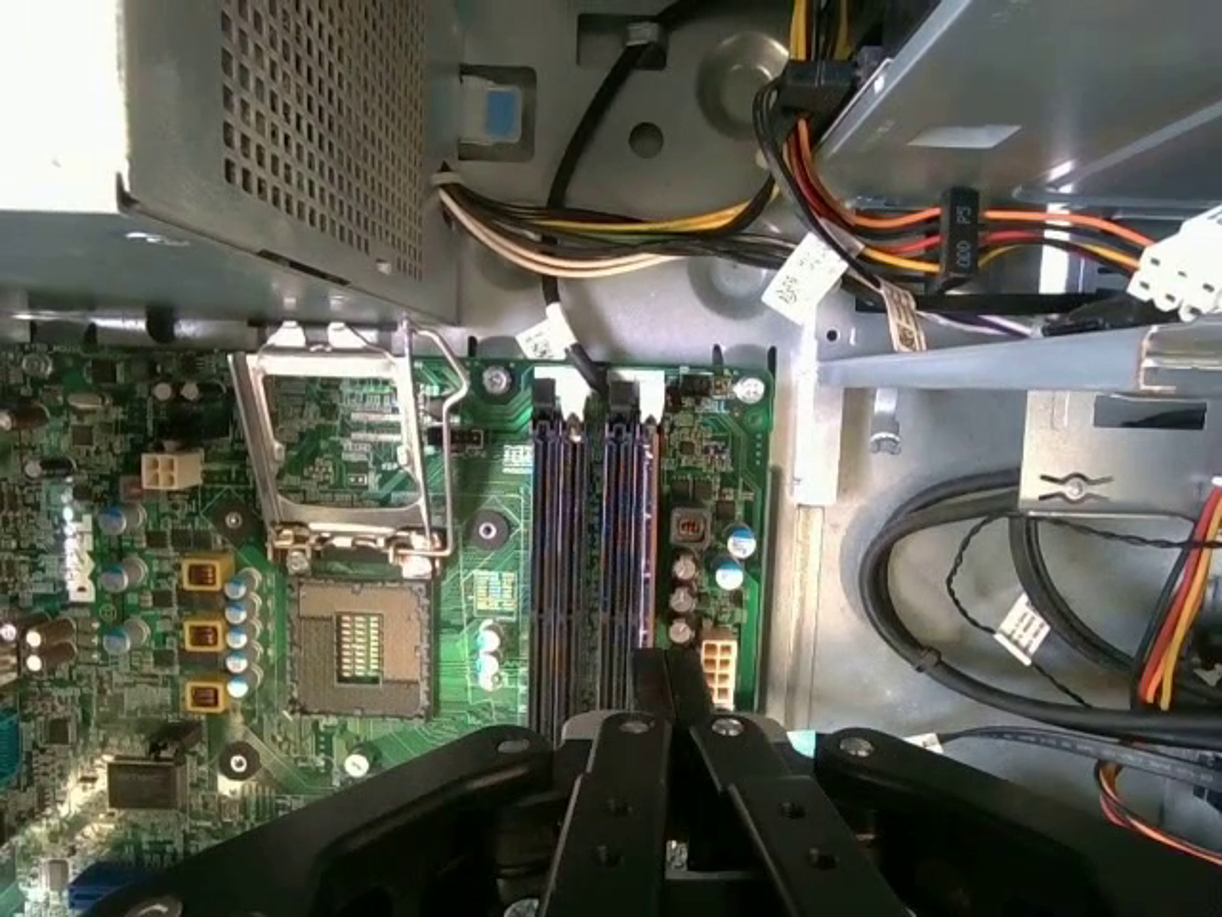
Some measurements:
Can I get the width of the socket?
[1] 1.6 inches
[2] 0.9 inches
[1]
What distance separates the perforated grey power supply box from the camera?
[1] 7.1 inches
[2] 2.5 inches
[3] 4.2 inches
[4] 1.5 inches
[3]
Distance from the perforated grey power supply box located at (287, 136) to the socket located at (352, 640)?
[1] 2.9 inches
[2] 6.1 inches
[2]
